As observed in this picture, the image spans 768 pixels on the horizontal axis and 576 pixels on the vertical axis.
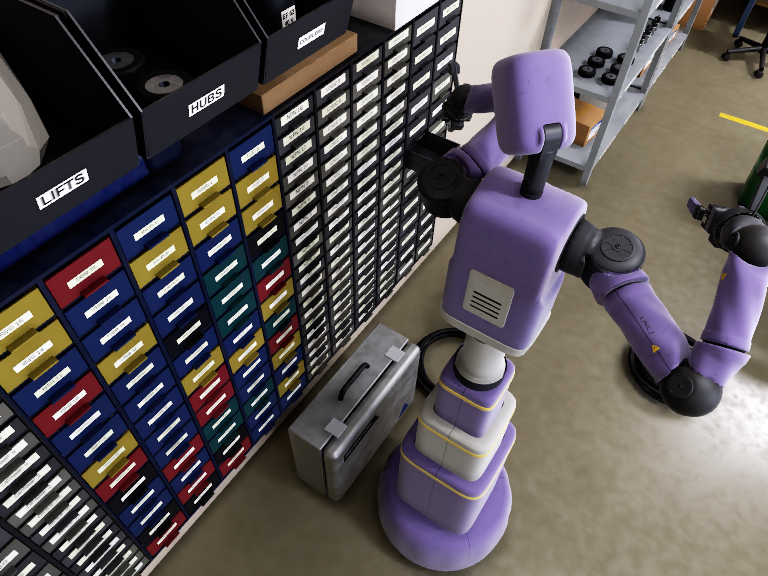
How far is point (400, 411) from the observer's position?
2168 millimetres

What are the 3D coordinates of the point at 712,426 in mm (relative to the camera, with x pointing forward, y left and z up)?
(2247, -1252, -528)

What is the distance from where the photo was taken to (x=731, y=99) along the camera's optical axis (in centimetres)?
376.1

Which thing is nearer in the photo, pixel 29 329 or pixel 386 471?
pixel 29 329

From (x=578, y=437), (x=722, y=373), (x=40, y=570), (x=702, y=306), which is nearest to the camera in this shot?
(x=722, y=373)

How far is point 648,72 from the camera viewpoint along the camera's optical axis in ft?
11.345

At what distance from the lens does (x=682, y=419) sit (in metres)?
2.263

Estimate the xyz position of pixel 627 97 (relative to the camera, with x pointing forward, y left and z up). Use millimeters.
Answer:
(3520, -1453, 1137)

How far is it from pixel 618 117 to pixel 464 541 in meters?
2.617

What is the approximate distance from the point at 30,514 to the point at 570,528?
1.620 m

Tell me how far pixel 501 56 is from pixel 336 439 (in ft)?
5.515

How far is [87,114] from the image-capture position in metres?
0.744

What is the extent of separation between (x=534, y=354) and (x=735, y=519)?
0.885 metres

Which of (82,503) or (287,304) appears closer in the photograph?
(82,503)

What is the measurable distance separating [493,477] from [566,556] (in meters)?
0.598

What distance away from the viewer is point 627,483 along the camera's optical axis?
209.2 centimetres

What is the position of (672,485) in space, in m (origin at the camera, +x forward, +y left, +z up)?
(2.091, -1.023, -0.700)

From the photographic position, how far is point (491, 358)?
125.8 cm

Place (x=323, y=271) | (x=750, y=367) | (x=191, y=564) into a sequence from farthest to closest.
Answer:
(x=750, y=367), (x=191, y=564), (x=323, y=271)

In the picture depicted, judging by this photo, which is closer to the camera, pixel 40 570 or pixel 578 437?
pixel 40 570

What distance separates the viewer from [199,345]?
124.7 centimetres

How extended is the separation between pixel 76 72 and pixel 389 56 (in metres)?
0.907

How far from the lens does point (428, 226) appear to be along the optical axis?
2.134 m
